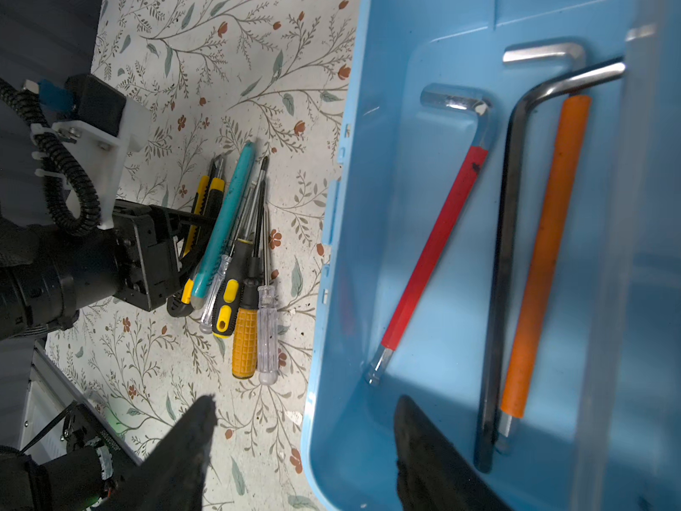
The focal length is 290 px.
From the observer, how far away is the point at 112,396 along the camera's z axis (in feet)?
1.14

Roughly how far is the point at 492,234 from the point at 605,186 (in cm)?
5.2

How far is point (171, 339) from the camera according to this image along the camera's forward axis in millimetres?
303

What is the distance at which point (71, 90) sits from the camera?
6.34 inches

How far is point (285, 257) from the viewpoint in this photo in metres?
0.24

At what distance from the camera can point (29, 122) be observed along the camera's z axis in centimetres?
14.3

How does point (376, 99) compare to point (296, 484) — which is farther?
point (296, 484)

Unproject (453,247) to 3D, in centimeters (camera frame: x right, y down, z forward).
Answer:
(6.8, -0.5, 18.8)

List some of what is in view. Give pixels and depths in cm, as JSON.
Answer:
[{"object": "tool kit", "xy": [397, 176], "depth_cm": 20.4}]

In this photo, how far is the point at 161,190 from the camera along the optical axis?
1.071ft

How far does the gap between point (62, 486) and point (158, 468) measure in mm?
397

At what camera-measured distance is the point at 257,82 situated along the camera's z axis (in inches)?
10.61

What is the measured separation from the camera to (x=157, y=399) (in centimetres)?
30.7

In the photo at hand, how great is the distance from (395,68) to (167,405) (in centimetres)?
36.8

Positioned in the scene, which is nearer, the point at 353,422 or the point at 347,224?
the point at 347,224

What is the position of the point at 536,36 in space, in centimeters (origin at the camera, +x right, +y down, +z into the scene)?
(11.0, -11.7, 17.6)

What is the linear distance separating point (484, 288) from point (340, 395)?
10.2 cm

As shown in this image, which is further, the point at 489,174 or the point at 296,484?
the point at 296,484
